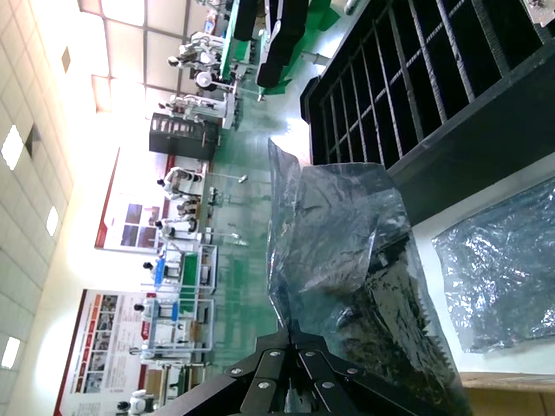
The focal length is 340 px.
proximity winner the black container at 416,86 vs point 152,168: The black container at 416,86.
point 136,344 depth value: 21 feet.
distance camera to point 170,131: 24 feet.
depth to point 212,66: 19 feet.
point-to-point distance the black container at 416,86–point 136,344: 23 feet.
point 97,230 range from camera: 23 feet.
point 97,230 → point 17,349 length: 8 feet.
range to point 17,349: 19 feet.
